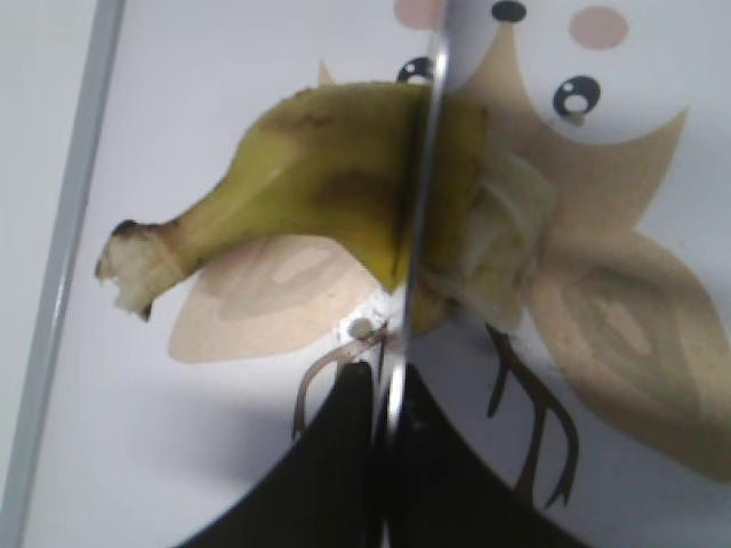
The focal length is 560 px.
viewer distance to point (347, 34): 5 inches
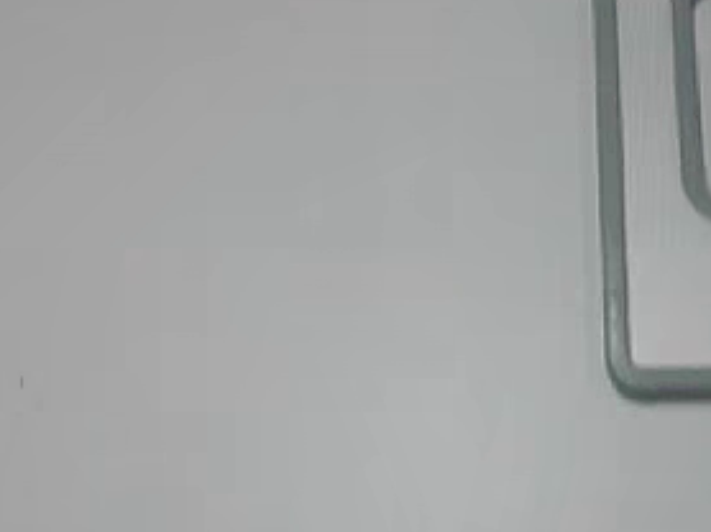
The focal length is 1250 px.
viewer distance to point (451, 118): 18 inches
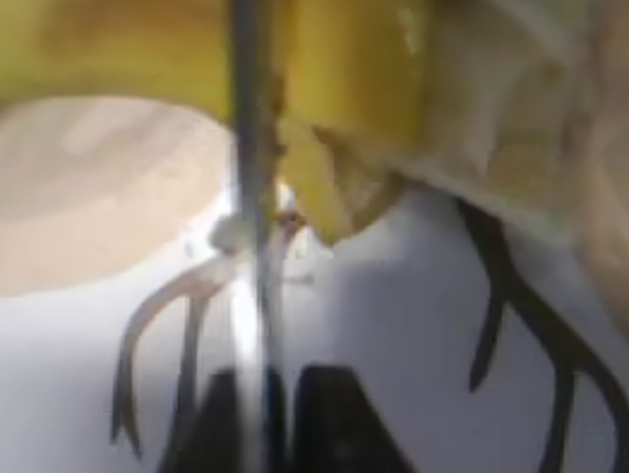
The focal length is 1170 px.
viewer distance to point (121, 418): 6 inches
